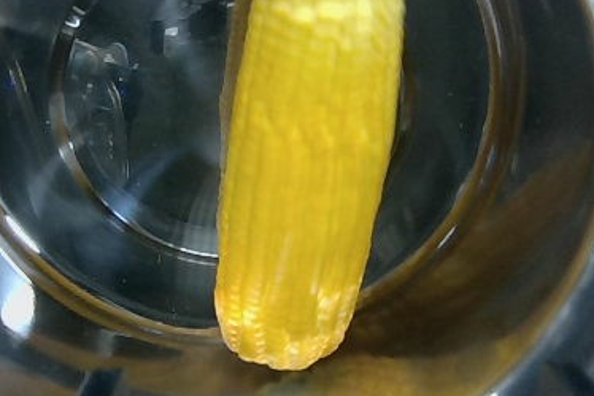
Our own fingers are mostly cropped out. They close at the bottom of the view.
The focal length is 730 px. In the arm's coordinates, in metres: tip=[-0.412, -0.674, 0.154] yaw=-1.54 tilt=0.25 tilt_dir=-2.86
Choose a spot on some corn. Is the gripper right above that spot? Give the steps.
Corn: at (315, 105)
Where the gripper would land: (299, 250)
Offset right in the image ≈ 0.004 m
Offset up in the image ≈ 0.046 m
Image right, in the arm's axes = (cos(yaw), sin(yaw)) = (cos(-1.54), sin(-1.54)) = (0.031, -1.000)
Image up, in the arm's axes = (-sin(yaw), cos(yaw)) = (1.000, 0.031)
Move = offset right × image right + offset up × image up = 0.004 × (0.031, -1.000) + 0.046 × (1.000, 0.031) = (0.046, -0.003) m
New position = tip + move = (-0.412, -0.674) + (0.046, -0.003) = (-0.366, -0.677) m
Length of the move = √(0.046² + (-0.003)²) = 0.046 m
Lined up (within 0.02 m)? 0.046 ≥ 0.02, so no
